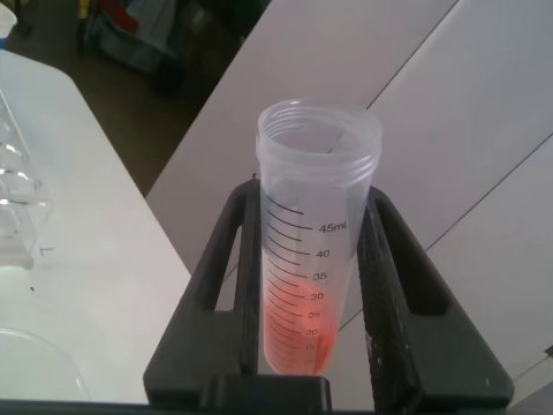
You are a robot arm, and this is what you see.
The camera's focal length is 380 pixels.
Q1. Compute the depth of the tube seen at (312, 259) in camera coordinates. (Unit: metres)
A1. 0.114

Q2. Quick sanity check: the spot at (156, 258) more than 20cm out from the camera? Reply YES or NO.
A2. YES

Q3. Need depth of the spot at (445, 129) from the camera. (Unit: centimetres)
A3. 97.4

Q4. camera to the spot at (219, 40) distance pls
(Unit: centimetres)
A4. 322.3

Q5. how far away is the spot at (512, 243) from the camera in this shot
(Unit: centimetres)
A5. 76.4

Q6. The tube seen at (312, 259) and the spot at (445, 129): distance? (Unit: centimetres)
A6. 98.6

